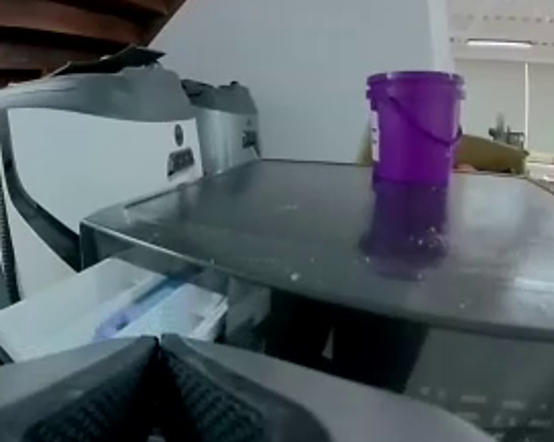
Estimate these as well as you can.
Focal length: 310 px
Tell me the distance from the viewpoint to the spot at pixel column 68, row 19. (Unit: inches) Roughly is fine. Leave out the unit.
43
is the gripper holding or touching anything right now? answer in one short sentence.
no, the gripper is closed and isn't holding anything.
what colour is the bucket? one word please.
purple
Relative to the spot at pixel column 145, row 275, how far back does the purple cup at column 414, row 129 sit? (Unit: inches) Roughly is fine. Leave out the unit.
8
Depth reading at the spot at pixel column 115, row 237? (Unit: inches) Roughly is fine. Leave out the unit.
10
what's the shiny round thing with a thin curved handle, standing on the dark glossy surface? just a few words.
a plastic bucket
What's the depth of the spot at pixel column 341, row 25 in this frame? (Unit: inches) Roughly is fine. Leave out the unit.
55
